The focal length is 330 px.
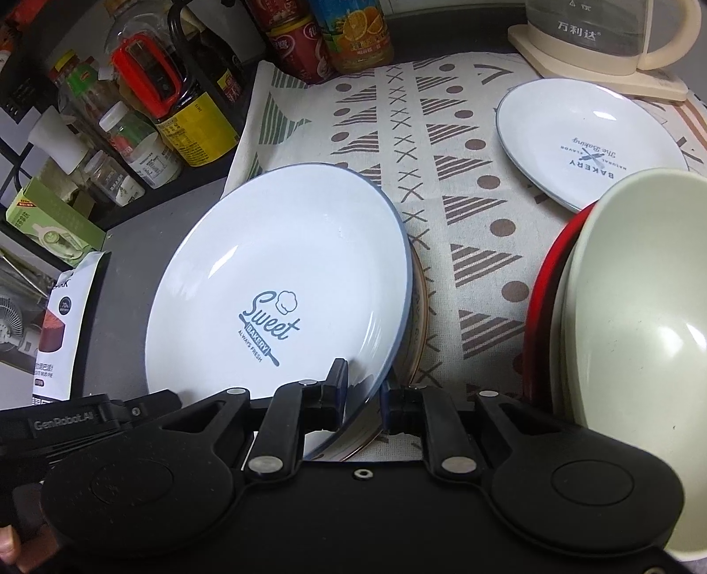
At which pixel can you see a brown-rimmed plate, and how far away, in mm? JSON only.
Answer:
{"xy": [420, 309], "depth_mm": 194}

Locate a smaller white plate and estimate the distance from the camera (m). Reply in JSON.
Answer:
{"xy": [587, 141], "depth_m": 0.220}

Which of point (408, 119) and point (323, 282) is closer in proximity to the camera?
point (323, 282)

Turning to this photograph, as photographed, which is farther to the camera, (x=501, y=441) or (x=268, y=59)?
(x=268, y=59)

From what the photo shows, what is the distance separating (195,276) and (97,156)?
0.950 ft

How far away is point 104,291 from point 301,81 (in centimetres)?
36.4

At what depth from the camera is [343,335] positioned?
177 millimetres

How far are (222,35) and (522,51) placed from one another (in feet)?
1.226

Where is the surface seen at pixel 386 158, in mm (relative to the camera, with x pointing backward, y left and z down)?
(-266, -19, -115)

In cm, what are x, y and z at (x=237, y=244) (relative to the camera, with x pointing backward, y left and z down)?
(-21.6, 8.9, -3.4)

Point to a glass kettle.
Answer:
(609, 39)

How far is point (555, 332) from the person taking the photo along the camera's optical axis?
0.094 m

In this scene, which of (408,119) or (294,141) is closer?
(408,119)

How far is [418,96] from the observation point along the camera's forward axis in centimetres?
29.4

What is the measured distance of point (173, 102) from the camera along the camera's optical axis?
9.44 inches

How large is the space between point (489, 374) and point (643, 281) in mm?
104

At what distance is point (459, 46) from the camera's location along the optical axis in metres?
0.311

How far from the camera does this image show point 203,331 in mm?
204

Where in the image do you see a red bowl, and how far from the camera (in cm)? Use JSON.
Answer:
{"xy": [538, 309], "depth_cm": 10.9}

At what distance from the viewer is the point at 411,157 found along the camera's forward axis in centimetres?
26.0

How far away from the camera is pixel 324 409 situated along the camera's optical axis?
9.6 cm

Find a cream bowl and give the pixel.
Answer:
[640,331]

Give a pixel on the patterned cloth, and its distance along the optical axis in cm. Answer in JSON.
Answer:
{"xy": [442, 154], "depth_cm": 25.3}
